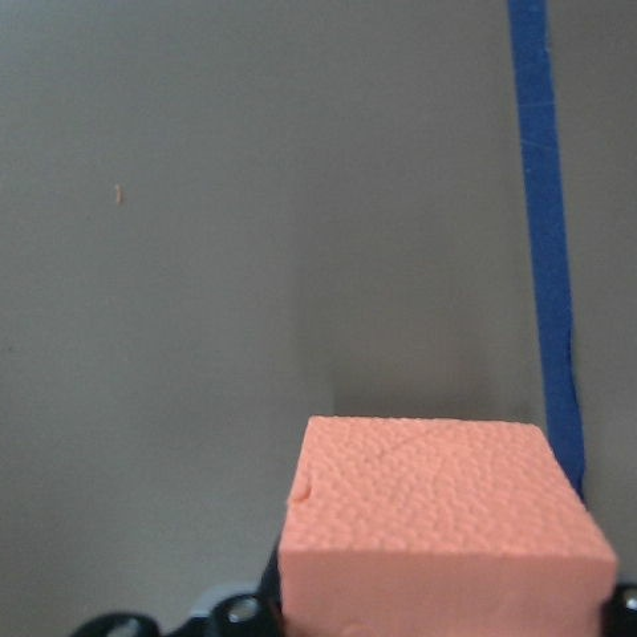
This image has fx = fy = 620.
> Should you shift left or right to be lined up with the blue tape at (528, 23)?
Right, no doubt.
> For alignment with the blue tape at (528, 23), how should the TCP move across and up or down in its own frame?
It's 1 inch to the right and 5 inches up.
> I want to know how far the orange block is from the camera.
It's roughly 5 inches from the lens.
